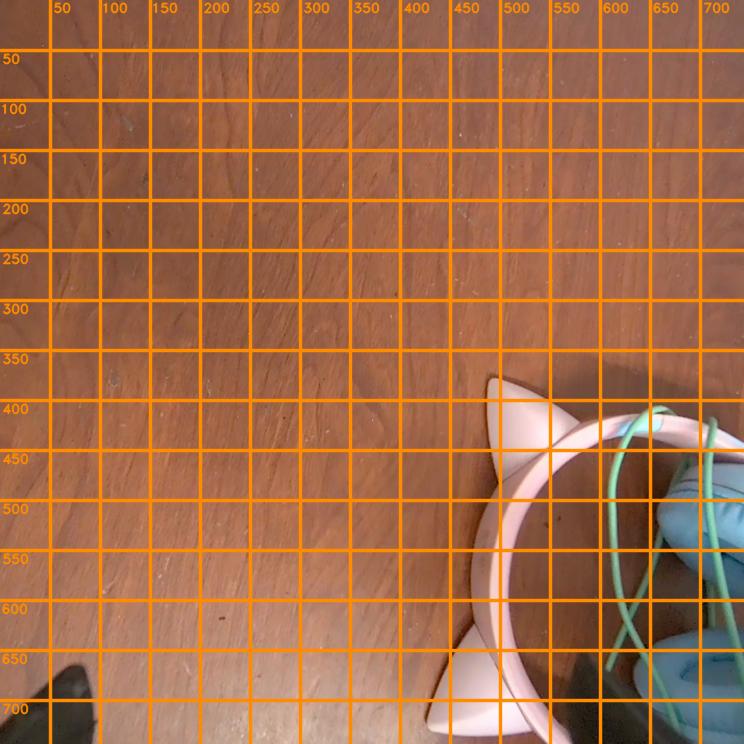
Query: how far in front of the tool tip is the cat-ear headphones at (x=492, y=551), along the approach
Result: 4.6 inches
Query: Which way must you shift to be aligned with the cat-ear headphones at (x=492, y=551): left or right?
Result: right
